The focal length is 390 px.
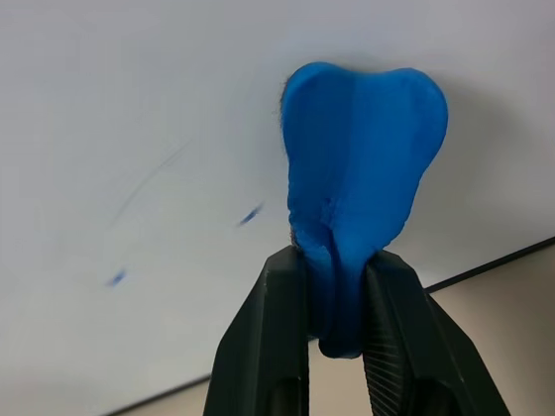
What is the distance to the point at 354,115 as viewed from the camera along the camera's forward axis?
0.085 metres

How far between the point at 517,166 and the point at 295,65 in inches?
2.80

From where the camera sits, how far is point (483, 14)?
86 mm

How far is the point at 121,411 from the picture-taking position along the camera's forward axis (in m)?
0.200

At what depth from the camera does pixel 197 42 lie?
3.37 inches

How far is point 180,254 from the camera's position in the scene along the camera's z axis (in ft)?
0.417

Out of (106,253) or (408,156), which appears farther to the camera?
(106,253)

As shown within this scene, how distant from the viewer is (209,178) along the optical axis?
109 millimetres

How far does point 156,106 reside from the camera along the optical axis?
0.310ft

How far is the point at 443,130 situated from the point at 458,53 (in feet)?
0.068

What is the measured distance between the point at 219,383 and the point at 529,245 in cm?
12.7

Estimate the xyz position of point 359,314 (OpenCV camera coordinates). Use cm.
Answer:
(1.7, 2.3, 8.3)

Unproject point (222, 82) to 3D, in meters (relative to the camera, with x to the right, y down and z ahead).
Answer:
(-0.013, -0.029, 0.092)

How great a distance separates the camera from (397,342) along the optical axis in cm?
6.5

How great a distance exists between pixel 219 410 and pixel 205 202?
0.218ft

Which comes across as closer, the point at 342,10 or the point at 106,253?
the point at 342,10

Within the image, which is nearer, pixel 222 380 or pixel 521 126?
pixel 222 380

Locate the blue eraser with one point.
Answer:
(362, 164)
